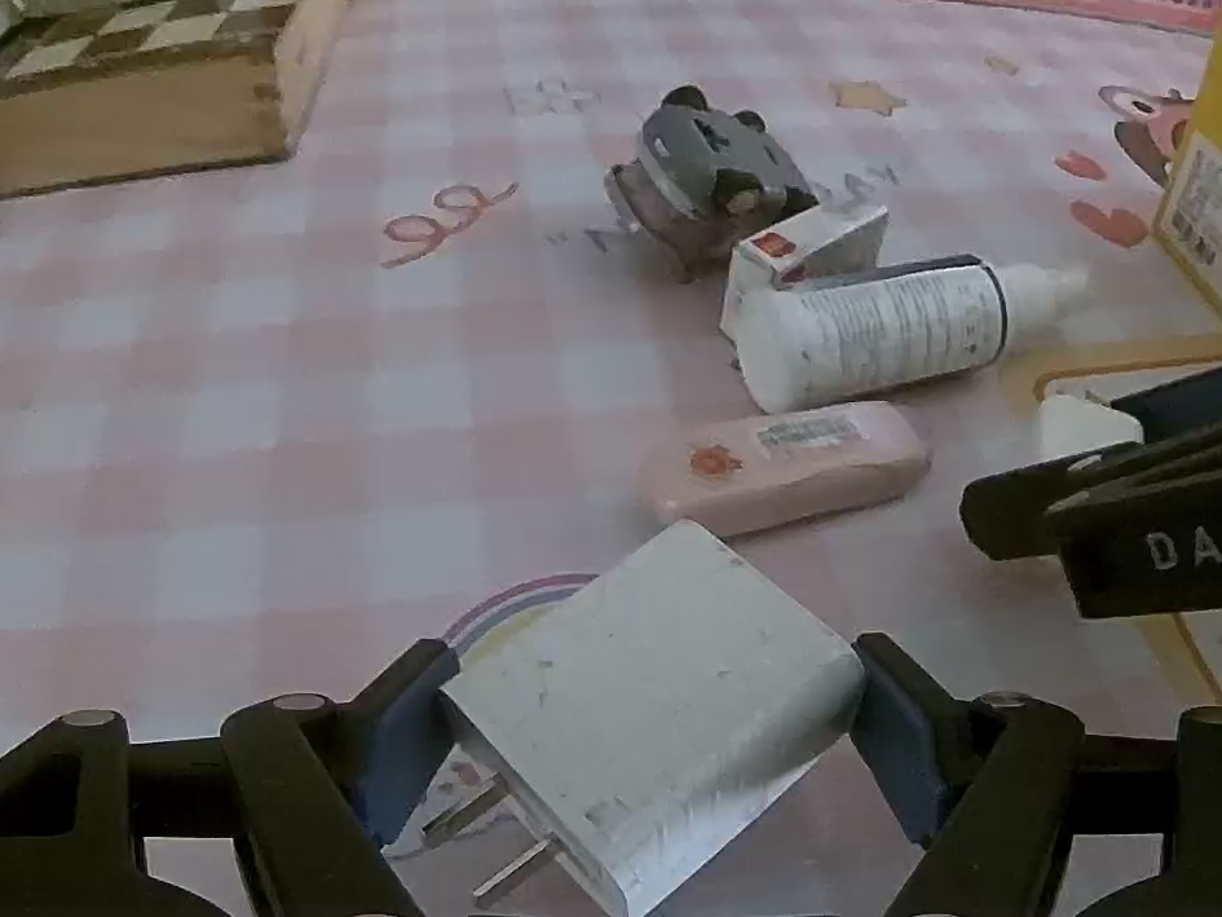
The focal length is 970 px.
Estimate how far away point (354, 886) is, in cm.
6.6
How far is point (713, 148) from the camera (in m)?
0.267
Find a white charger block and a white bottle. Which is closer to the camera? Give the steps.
White charger block: at (671, 695), depth ≈ 12.8 cm
White bottle: at (830, 339), depth ≈ 23.8 cm
Compare the depths: 12.8 < 23.8
Answer: white charger block
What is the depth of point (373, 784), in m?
0.100
